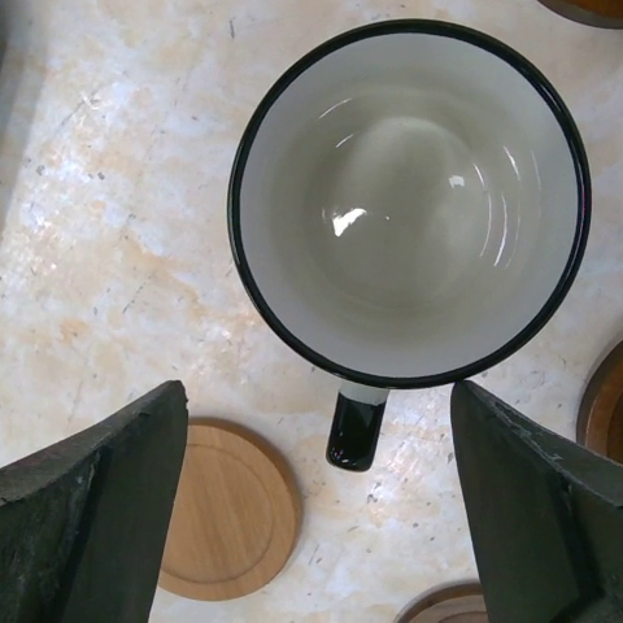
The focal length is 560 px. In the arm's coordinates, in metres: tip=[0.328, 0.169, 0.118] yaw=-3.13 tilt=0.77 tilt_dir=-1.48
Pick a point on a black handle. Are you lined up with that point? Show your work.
Black handle: at (358, 415)
Spot straight below the gripper: (339, 339)
Offset right in the image ≈ 0.010 m
Offset up in the image ≈ -0.008 m
Image right, in the arm's axes = (cos(yaw), sin(yaw)) = (cos(-3.13), sin(-3.13)) = (-1.000, -0.012)
Image up, in the arm's axes = (-sin(yaw), cos(yaw)) = (0.012, -1.000)
Move = offset right × image right + offset up × image up = 0.010 × (-1.000, -0.012) + (-0.008) × (0.012, -1.000) = (-0.010, 0.008) m
Goal = tip + move = (0.328, 0.169) + (-0.010, 0.008) = (0.318, 0.177) m
Distance to move = √((-0.010)² + 0.008²) = 0.013 m
Lined up (within 0.02 m)? 0.013 < 0.02, so yes
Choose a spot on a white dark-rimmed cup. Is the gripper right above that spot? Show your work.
White dark-rimmed cup: at (408, 201)
Spot straight below the gripper: (339, 339)
Offset right in the image ≈ 0.028 m
Offset up in the image ≈ 0.060 m
Image right, in the arm's axes = (cos(yaw), sin(yaw)) = (cos(-3.13), sin(-3.13)) = (-1.000, -0.012)
Image up, in the arm's axes = (-sin(yaw), cos(yaw)) = (0.012, -1.000)
Move = offset right × image right + offset up × image up = 0.028 × (-1.000, -0.012) + 0.060 × (0.012, -1.000) = (-0.027, -0.060) m
Goal = tip + move = (0.328, 0.169) + (-0.027, -0.060) = (0.301, 0.109) m
Distance to move = √((-0.027)² + (-0.060)²) = 0.066 m
Lined up (within 0.02 m)? 0.066 ≥ 0.02, so no
